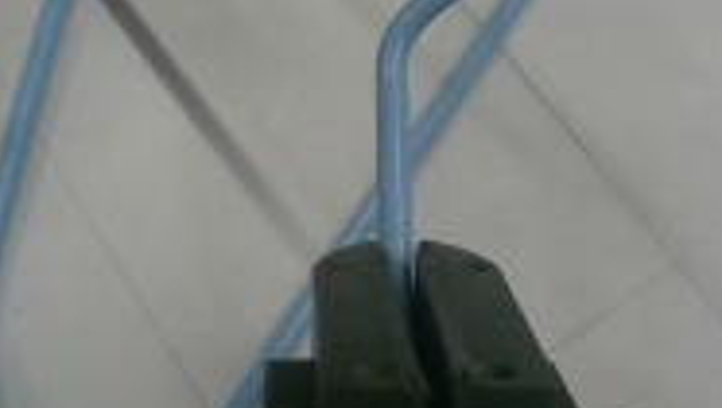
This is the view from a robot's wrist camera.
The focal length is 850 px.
1. In this photo, does the spot at [281, 161] lie less than 13 cm from the point the shot was taken from?
[A] No
[B] Yes
A
2. dist the spot at [584, 106] to the spot at [36, 308]?
[A] 16.7 cm
[B] 23.5 cm
[C] 11.8 cm
[D] 8.3 cm
C
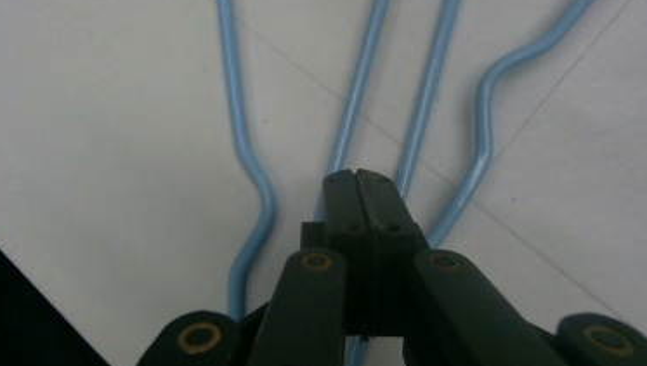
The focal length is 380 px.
3. In this photo, does the spot at [510, 155] lie less than 20 cm from the point the shot was taken from?
[A] No
[B] Yes
B
4. dist the spot at [481, 240] to the spot at [510, 155]?
[A] 4.4 cm
[B] 0.9 cm
[C] 2.6 cm
[D] 1.6 cm
C
